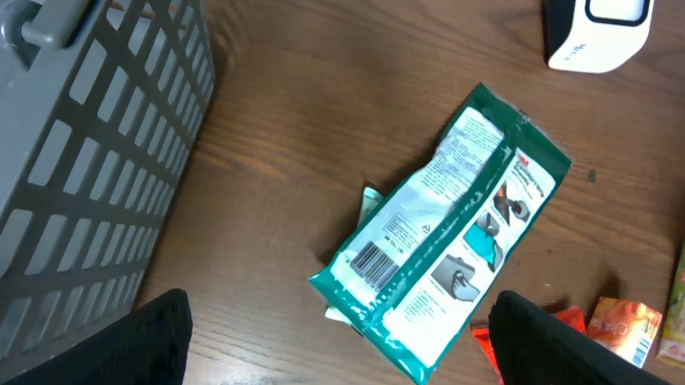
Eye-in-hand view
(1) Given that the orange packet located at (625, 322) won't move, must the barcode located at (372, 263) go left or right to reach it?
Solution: right
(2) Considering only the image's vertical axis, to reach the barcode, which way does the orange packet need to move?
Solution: up
